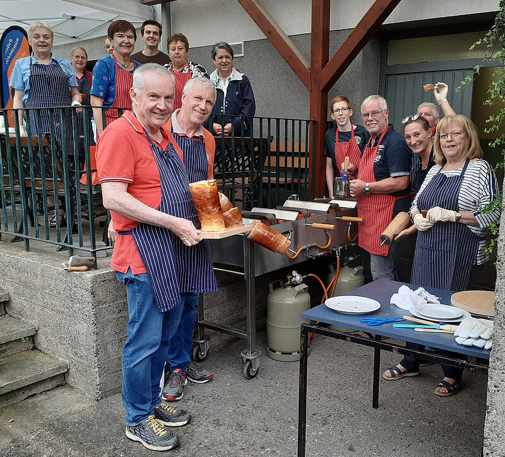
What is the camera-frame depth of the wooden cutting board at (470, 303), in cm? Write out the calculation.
Edge pixels: (450, 302), (494, 304)
Actual size parallel to the image plane ≈ 21.2 cm
Apparent size = sqrt((494 - 450)^2 + (304 - 302)^2) = 44 px
Focal length ≈ 500 px
Depth = focal length * actual size / apparent size = 500 * 21.2 / 44 = 240.9 cm
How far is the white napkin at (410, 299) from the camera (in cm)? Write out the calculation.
Edge pixels: (392, 295), (435, 302)
Actual size parallel to the image plane ≈ 22.3 cm
Apparent size = sqrt((435 - 392)^2 + (302 - 295)^2) = 44 px
Depth = focal length * actual size / apparent size = 500 * 22.3 / 44 = 253.4 cm
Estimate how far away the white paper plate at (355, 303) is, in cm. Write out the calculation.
Edge pixels: (324, 302), (380, 306)
Actual size parallel to the image plane ≈ 27.9 cm
Apparent size = sqrt((380 - 324)^2 + (306 - 302)^2) = 56 px
Depth = focal length * actual size / apparent size = 500 * 27.9 / 56 = 249.1 cm
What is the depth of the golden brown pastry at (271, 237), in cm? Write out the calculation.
Edge pixels: (248, 232), (287, 251)
Actual size parallel to the image plane ≈ 29.3 cm
Apparent size = sqrt((287 - 248)^2 + (251 - 232)^2) = 43 px
Depth = focal length * actual size / apparent size = 500 * 29.3 / 43 = 340.7 cm
